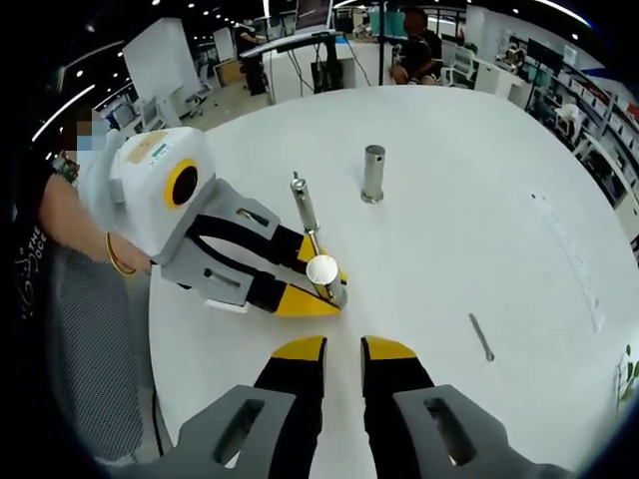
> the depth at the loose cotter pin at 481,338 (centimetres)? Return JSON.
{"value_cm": 14.2}
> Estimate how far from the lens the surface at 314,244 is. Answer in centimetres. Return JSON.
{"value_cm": 15.5}
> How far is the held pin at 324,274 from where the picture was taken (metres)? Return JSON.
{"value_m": 0.122}
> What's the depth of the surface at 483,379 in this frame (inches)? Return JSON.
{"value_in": 4.8}
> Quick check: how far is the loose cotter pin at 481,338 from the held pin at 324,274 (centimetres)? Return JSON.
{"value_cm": 15.6}
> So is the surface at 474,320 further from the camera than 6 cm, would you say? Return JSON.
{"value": true}
